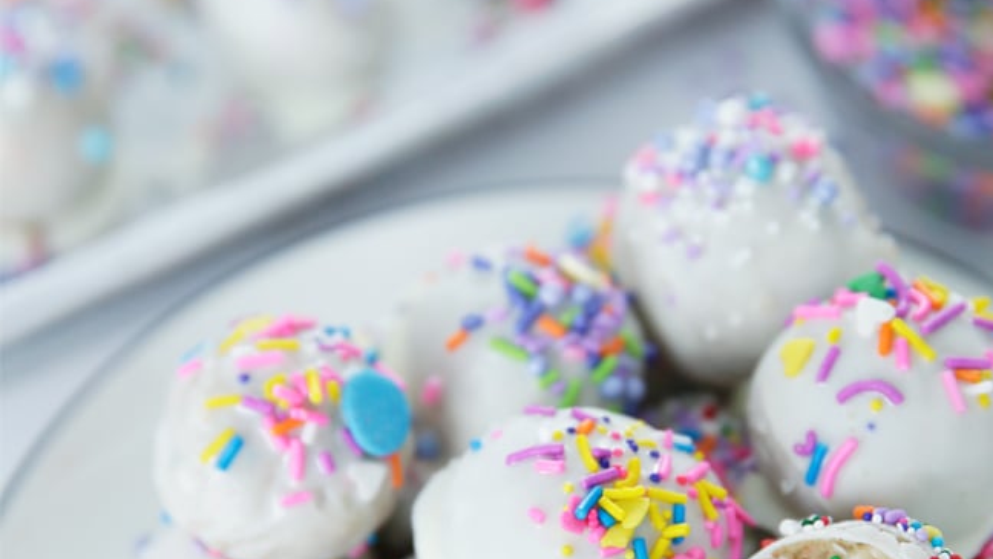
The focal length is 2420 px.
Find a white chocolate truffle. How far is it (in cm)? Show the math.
Position in the image: (572, 527)
Edges: (416, 550), (736, 504)
Size in pixels = √((736 − 416)² + (550 − 504)²) = 323 px
Real size ≈ 3.7 cm
Distance from the camera = focal length × real size ÷ size in pixels = 2420 × 3.7 ÷ 323 = 27.7 cm
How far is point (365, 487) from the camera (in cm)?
29.3
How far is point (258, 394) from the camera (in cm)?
29.2
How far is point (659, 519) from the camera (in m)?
0.275
